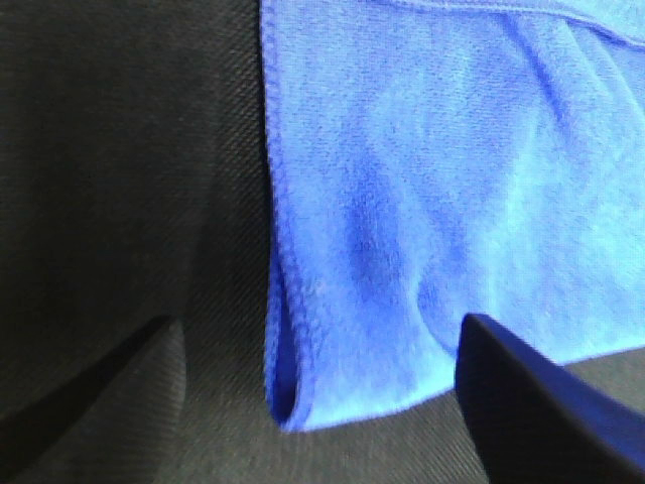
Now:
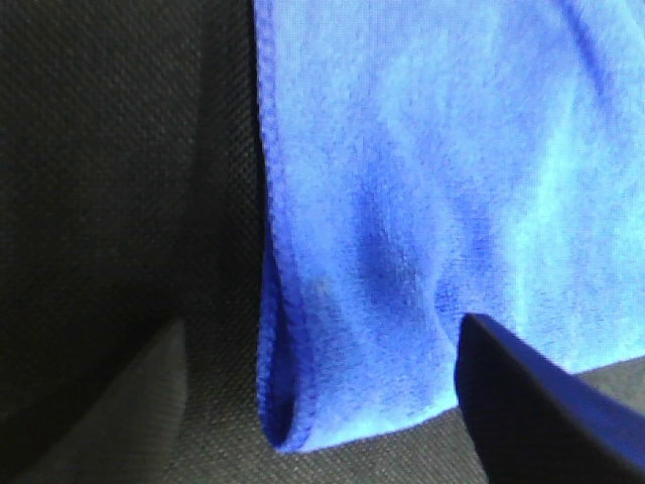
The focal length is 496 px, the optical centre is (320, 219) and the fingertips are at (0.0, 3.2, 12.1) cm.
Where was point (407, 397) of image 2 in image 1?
[394, 383]
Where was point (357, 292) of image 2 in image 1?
[349, 292]
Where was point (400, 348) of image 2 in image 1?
[387, 340]
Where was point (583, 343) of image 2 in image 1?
[552, 339]
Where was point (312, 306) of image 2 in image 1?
[311, 303]
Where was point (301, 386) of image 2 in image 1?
[302, 372]
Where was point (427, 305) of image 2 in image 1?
[410, 303]
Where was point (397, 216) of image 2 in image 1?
[383, 226]
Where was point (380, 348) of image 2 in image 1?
[370, 340]
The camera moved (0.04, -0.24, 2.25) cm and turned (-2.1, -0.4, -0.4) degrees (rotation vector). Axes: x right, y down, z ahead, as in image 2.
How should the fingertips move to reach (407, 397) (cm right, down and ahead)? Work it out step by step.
Match in image 1: (394, 383)
Lens distortion: small
Corrected for the turn = (394, 383) rotated by (2.1, 0.4, 0.4) degrees = (396, 364)
Shift in y = 364 - 397 = -33 px
Pixels from centre = 364 - 219 = 145 px
Depth = (focal length × move down - pixels from centre × move ahead) / shift = (496 × (-0.24) - 145 × 2.25) / (-33) = (-119.04 - 326.25) / (-33) = -445.29 / (-33) = 13.5 cm
Right of the camera = (x - centre x) × depth / focal length = (407 - 320) × 13.5 / 496 = 2.4 cm
Down from the camera = (y - centre y) × depth / focal length = (397 - 219) × 13.5 / 496 = 4.8 cm
From the fingertips = (right, down, depth) - fingertips = (2.4, 4.8, 13.5) - (0.0, 3.2, 12.1) = (2.4, 1.6, 1.4) cm
Between the fingers? no
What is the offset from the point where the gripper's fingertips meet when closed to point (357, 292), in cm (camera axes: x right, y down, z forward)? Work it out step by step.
Match in image 1: (349, 292)
Lens distortion: small, but the parallax is too slight for a reliable depth
Depth ≈ 13.0 cm
Right of the camera = (x - centre x) × depth / focal length = (357 - 320) × 13.0 / 496 = 1.0 cm
Down from the camera = (y - centre y) × depth / focal length = (292 - 219) × 13.0 / 496 = 1.9 cm
From the fingertips = (right, down, depth) - fingertips = (1.0, 1.9, 13.0) - (0.0, 3.2, 12.1) = (1.0, -1.3, 0.9) cm
Between the fingers? maybe
